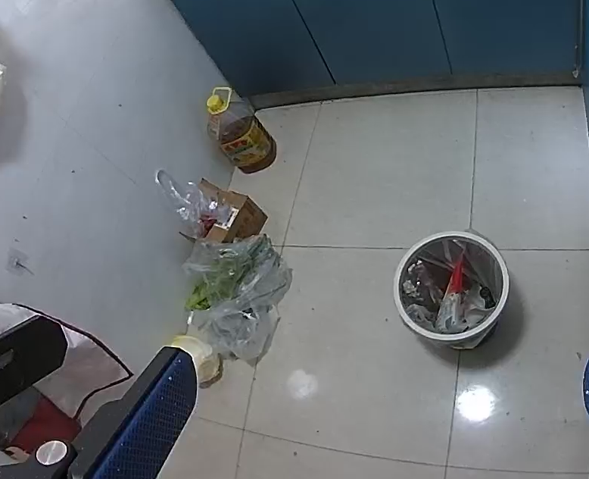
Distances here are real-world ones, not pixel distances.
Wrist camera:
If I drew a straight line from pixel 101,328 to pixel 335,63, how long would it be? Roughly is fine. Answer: About 111 cm
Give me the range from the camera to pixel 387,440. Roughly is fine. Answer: About 111 cm
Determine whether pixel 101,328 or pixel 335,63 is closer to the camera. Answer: Pixel 101,328
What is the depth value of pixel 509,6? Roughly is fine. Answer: About 108 cm
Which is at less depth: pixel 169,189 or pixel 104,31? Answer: Pixel 104,31
